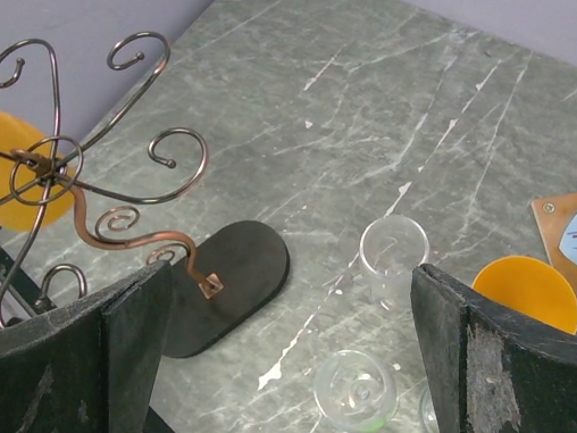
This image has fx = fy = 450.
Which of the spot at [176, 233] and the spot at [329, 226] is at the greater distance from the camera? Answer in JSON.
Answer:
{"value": "spot at [329, 226]"}
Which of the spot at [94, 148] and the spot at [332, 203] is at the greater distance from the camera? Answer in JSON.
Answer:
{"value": "spot at [94, 148]"}
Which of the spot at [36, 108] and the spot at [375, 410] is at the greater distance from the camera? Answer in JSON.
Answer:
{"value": "spot at [36, 108]"}
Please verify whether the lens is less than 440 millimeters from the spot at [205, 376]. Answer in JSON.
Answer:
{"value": false}
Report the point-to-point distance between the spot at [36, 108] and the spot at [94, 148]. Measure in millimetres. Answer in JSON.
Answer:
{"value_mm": 102}
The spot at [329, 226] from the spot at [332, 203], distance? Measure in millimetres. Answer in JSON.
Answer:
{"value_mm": 33}
